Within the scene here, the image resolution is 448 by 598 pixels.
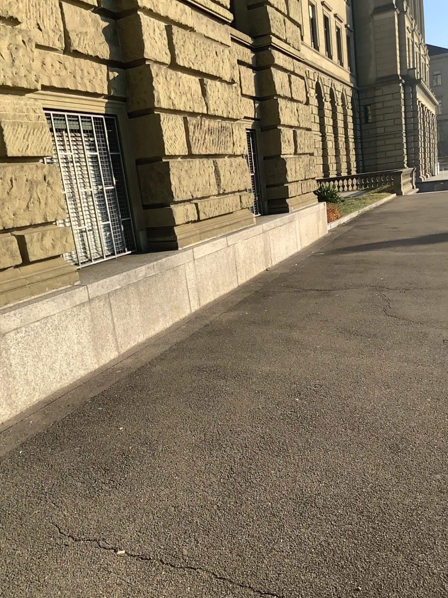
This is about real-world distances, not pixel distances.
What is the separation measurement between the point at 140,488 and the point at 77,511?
31cm

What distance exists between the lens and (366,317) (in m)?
4.82

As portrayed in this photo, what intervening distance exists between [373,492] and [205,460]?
88 centimetres

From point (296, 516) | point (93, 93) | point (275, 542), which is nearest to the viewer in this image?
point (275, 542)

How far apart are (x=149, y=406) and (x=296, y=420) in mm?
1016

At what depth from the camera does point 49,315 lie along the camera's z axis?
372 centimetres

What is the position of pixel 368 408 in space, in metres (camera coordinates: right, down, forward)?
(0.90, 0.72, 3.08)

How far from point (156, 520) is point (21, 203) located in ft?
8.38

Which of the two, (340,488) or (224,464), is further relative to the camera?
(224,464)

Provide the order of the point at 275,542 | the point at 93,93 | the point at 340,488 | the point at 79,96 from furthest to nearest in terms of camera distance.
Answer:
1. the point at 93,93
2. the point at 79,96
3. the point at 340,488
4. the point at 275,542

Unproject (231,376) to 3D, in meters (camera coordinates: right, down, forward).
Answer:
(0.06, 0.64, 3.80)

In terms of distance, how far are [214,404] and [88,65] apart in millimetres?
3629

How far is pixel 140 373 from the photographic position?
3971 millimetres

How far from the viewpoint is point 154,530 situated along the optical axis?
86.3 inches

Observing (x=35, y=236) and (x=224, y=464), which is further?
(x=35, y=236)

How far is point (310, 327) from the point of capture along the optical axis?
475cm

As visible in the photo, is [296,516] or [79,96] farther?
[79,96]

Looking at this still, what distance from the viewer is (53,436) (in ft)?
10.1

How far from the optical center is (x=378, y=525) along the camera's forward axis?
2100 millimetres

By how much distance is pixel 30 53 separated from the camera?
379 cm

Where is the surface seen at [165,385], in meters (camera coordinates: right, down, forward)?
(-0.43, 0.70, 3.72)

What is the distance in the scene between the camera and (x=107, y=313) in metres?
4.31

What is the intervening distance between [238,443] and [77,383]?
160 cm
